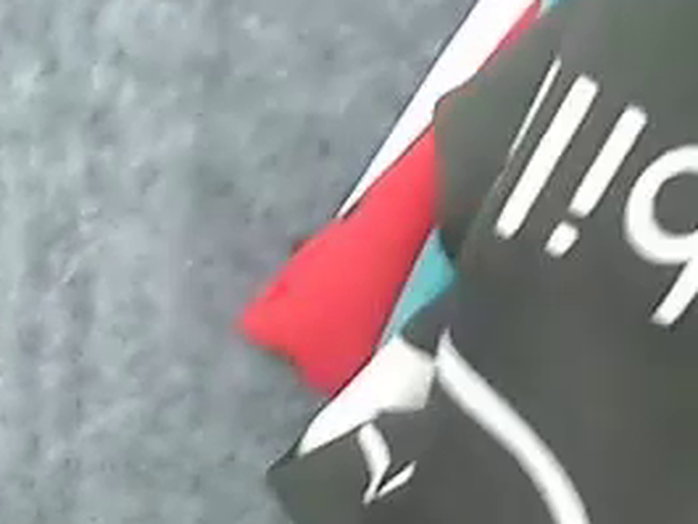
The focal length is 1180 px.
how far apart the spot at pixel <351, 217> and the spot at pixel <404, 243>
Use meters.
0.011 meters.
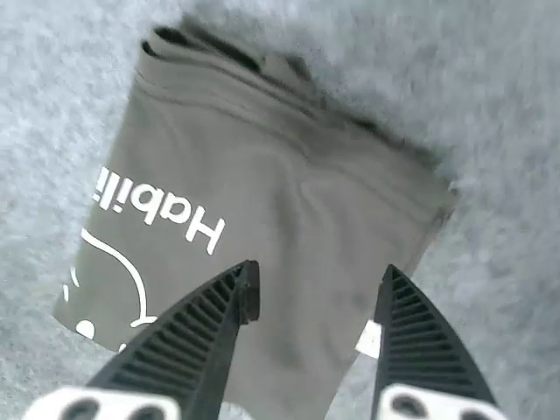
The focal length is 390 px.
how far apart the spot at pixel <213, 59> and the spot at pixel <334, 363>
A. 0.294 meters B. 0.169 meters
B.
